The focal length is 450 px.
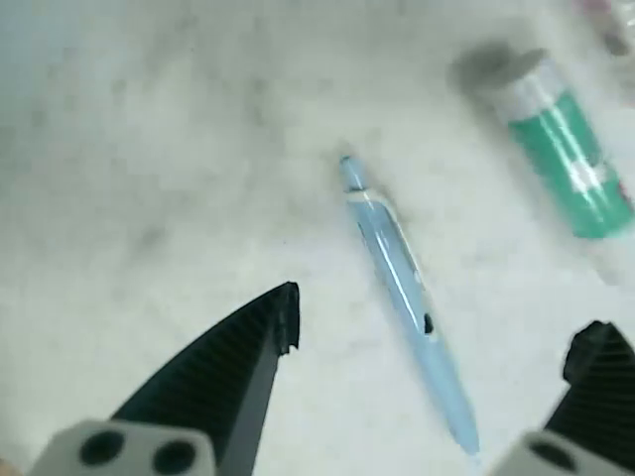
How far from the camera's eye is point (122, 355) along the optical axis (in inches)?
7.28

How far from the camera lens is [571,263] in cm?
17.7

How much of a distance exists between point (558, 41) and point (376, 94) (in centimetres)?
6.1

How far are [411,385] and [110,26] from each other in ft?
0.580

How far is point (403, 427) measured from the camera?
20.5 centimetres

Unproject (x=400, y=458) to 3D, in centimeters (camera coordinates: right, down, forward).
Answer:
(3.5, 10.4, 21.3)

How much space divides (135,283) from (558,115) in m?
0.161

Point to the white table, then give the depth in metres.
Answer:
[150, 149], 0.155 metres

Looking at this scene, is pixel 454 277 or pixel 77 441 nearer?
pixel 77 441

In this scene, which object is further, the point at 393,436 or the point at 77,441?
the point at 393,436

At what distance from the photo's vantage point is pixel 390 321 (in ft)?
0.600

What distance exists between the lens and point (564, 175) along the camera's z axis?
0.152 metres

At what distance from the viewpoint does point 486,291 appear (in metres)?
0.180

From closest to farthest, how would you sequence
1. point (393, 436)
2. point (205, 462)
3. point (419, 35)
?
point (205, 462), point (419, 35), point (393, 436)

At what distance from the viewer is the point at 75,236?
165 mm

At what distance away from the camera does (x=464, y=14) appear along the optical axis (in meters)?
0.144

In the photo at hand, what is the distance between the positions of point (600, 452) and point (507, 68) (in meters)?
0.118

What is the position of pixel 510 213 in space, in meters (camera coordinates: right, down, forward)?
(0.069, -0.009, 0.168)

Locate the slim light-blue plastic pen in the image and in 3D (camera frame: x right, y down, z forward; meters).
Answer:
(397, 253), at (0.027, 0.006, 0.171)
